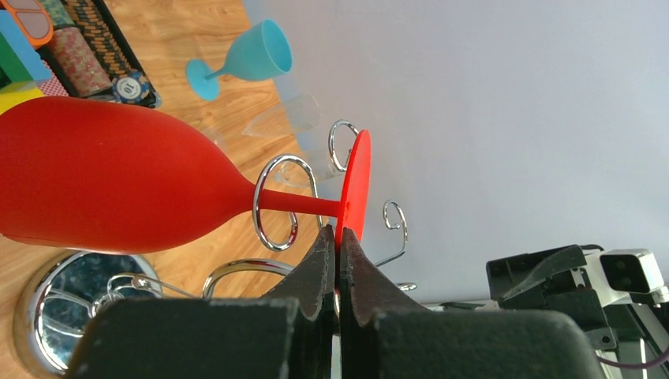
depth of point 504,196
(in centimetres)
Answer:
80.4 centimeters
I want to know how far point 504,196 is from point 499,51. (in centimetres)
Answer:
32.3 centimeters
Give me the depth of point 508,82. (in centimetres)
Answer:
71.2 centimeters
Would point 569,103 be more than 40 centimeters from the camera in this shot? (Y/N)
Answer:
Y
Next, the distance between point 569,103 and point 454,47. (in centimetres)
Answer:
26.3 centimeters
Distance from camera to point 454,47: does it exceed 200 centimeters? (Y/N)
Answer:
N
Judging from the image, how far is point 508,82 from point 587,216, in centimetres?
Answer:
35.5 centimeters
